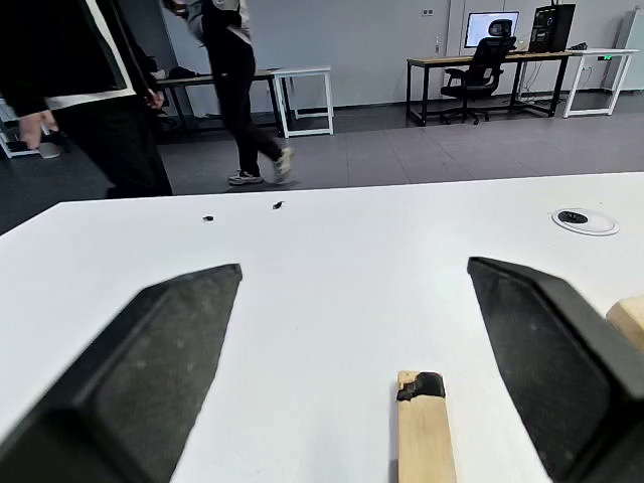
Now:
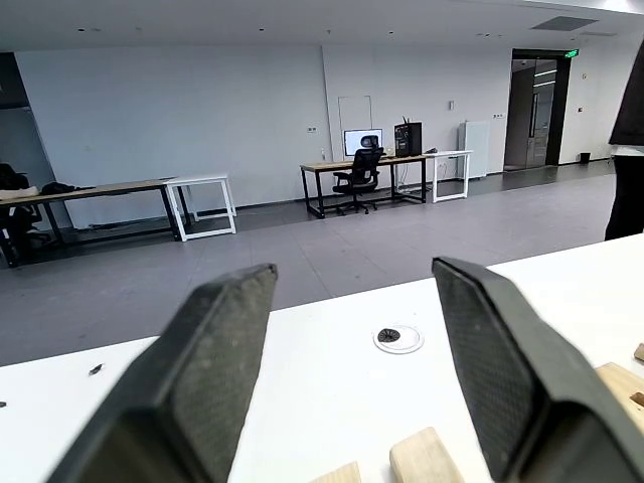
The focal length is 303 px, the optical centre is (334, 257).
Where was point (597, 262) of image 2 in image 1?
out of view
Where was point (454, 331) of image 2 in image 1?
on the gripper
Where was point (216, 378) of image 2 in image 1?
on the gripper
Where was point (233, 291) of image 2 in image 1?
on the gripper
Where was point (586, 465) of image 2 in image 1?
on the gripper
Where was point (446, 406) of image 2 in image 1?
out of view
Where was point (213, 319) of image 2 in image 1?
on the gripper
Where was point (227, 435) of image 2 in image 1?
on the gripper
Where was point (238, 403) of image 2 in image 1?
on the gripper
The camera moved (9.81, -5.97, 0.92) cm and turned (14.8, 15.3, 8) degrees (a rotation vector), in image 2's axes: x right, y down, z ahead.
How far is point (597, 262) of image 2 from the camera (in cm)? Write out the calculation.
Same point in image 1: out of view, so can't triangulate
Depth by eye ~ 54.6 cm
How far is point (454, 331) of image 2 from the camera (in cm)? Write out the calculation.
Same point in image 1: it moves with the camera, so can't triangulate
Depth by eye ~ 8.3 cm
